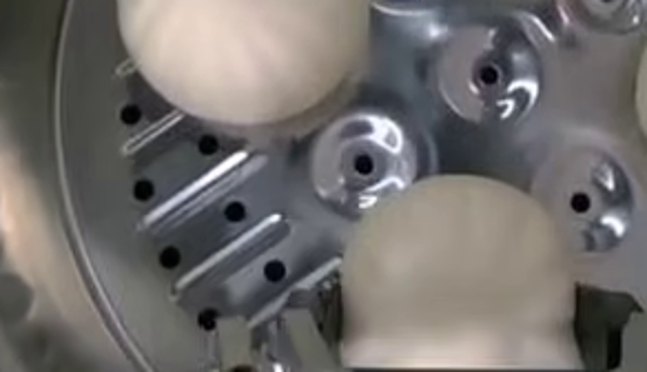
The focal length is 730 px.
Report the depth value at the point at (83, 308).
22.2cm

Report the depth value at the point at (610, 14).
23.4cm

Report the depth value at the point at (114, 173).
24.3cm

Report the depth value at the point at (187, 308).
23.8cm

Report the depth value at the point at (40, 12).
23.2cm

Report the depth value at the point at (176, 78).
21.6cm

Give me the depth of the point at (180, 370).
23.3cm

